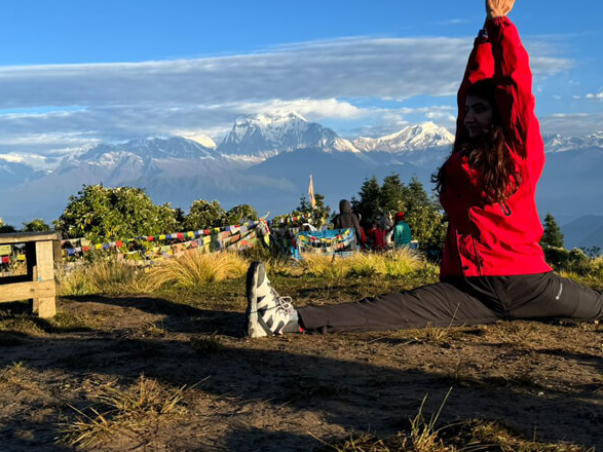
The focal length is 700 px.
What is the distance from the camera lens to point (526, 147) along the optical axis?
14.4 feet

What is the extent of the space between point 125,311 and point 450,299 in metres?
3.42

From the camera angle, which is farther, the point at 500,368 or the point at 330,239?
the point at 330,239

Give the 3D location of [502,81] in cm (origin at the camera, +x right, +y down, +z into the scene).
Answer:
(124, -88, 434)

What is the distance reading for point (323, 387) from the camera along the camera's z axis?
349 centimetres

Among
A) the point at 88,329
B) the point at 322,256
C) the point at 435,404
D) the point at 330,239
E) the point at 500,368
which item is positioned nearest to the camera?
the point at 435,404

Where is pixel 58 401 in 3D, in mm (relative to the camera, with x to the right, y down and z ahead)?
(-1223, 880, 3485)

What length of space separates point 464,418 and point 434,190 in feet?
6.13

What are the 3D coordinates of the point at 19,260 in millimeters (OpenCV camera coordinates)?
(-5118, 627, 12641)

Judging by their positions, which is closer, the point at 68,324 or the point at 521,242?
the point at 521,242

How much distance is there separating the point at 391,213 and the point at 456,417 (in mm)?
22892

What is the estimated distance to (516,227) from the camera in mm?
4534

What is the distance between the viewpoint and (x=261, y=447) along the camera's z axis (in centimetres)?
274

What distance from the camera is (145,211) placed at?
15666 millimetres

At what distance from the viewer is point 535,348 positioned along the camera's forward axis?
4.45 m

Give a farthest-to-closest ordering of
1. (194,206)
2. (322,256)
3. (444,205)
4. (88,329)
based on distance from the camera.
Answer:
(194,206) → (322,256) → (88,329) → (444,205)

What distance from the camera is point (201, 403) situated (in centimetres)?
336

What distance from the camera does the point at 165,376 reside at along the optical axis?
3.86 m

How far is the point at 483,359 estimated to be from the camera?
4.17 meters

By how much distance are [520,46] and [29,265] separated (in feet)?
15.7

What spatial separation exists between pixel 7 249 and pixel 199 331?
10916 millimetres

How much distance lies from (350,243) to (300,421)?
1506 centimetres

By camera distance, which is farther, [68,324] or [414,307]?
[68,324]
